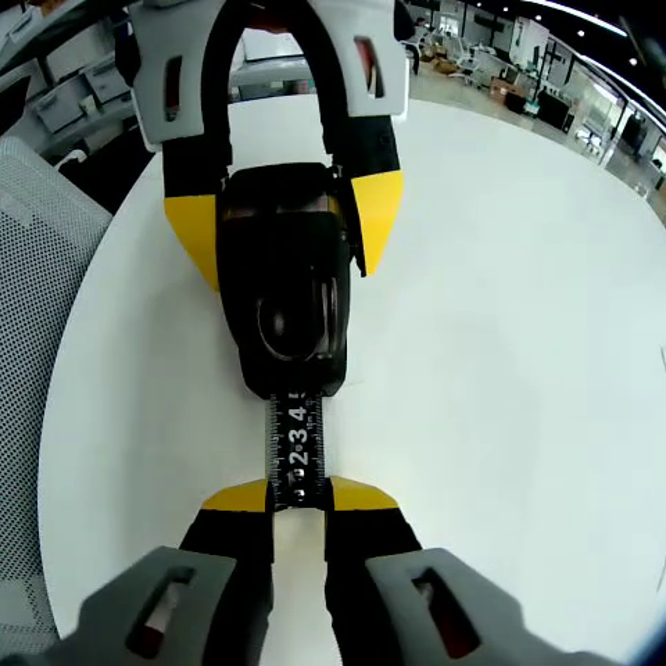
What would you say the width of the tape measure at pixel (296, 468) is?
0.022 metres.
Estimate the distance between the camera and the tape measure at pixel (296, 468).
0.112 metres.
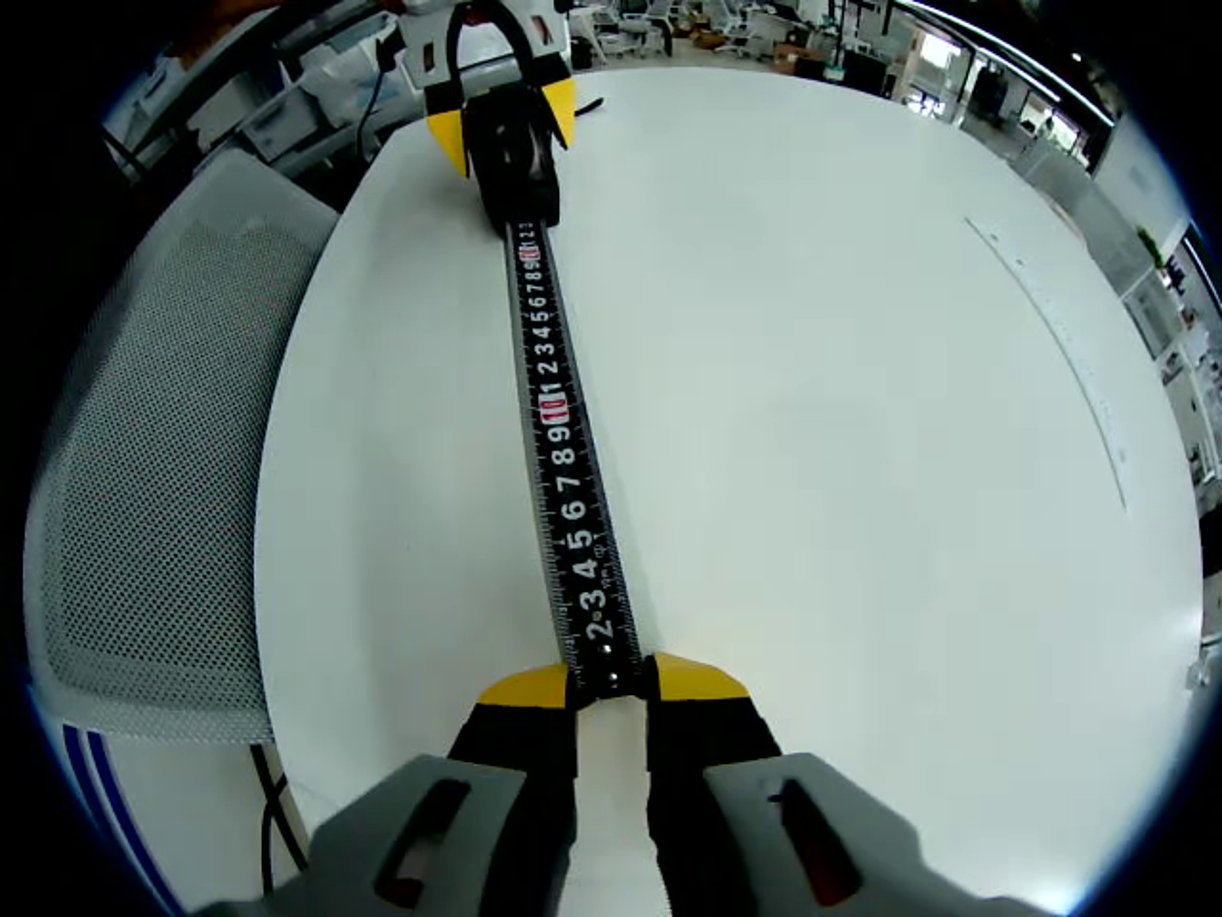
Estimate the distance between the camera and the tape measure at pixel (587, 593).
0.121 metres.
